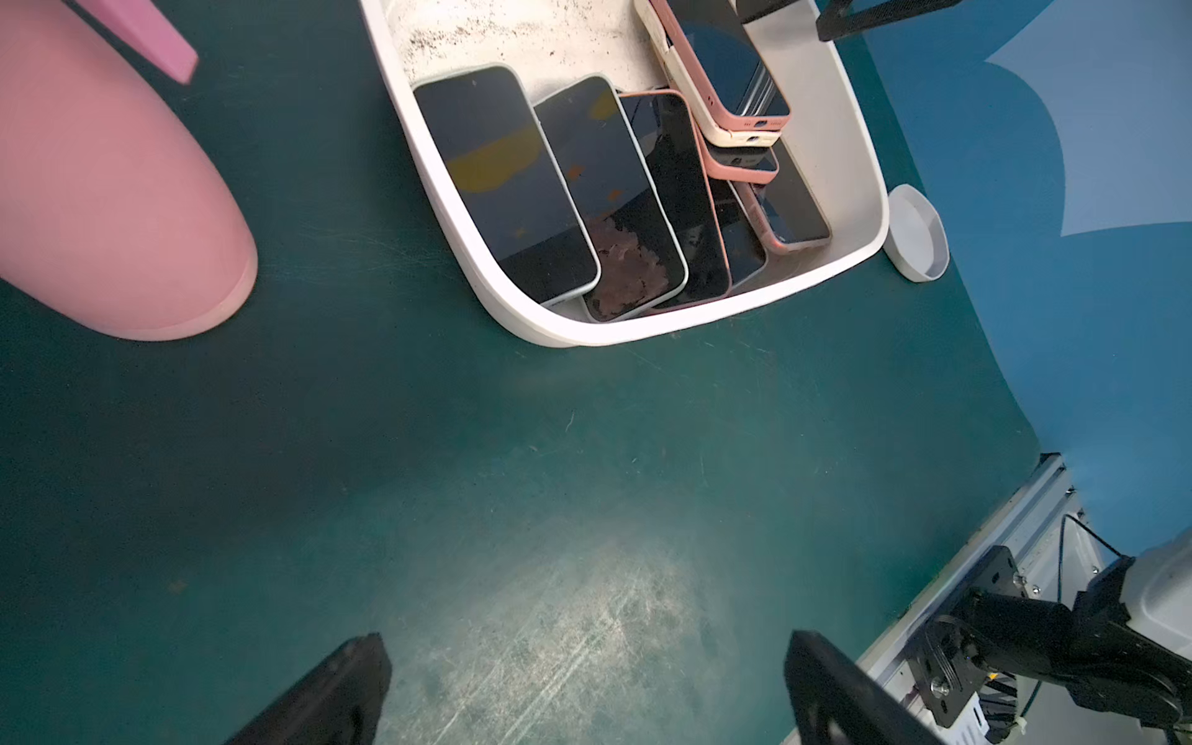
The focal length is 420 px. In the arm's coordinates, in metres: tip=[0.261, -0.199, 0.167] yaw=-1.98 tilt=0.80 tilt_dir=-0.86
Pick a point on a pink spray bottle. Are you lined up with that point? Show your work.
Pink spray bottle: pixel (126, 239)
Spot straight below the gripper: (477, 556)
Gap right in the picture ≈ -0.131 m
Gap up in the picture ≈ 0.109 m
Picture right, in the arm's axes = (cos(yaw), sin(yaw)) = (cos(-1.98), sin(-1.98)) = (-0.398, -0.917)
Picture up, in the arm's axes = (-sin(yaw), cos(yaw)) = (0.917, -0.398)
Move = gap right · picture right + gap up · picture up = -0.131 · (-0.398, -0.917) + 0.109 · (0.917, -0.398) = (0.152, 0.077) m
Target = tip + move = (0.261, -0.199) + (0.152, 0.077) = (0.413, -0.122) m
Distance to move = √(0.152² + 0.077²) = 0.170 m
Lined up (within 0.02 m)? 0.170 ≥ 0.02, so no
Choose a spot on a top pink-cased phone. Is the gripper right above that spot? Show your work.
Top pink-cased phone: pixel (730, 122)
Spot straight below the gripper: (477, 556)
Gap right in the picture ≈ 0.153 m
Gap up in the picture ≈ 0.273 m
Picture right, in the arm's axes = (cos(yaw), sin(yaw)) = (cos(-1.98), sin(-1.98)) = (-0.398, -0.917)
Picture up, in the arm's axes = (-sin(yaw), cos(yaw)) = (0.917, -0.398)
Move = gap right · picture right + gap up · picture up = 0.153 · (-0.398, -0.917) + 0.273 · (0.917, -0.398) = (0.189, -0.249) m
Target = tip + move = (0.261, -0.199) + (0.189, -0.249) = (0.450, -0.448) m
Distance to move = √(0.189² + (-0.249)²) = 0.313 m
Lined up (within 0.02 m)? 0.313 ≥ 0.02, so no
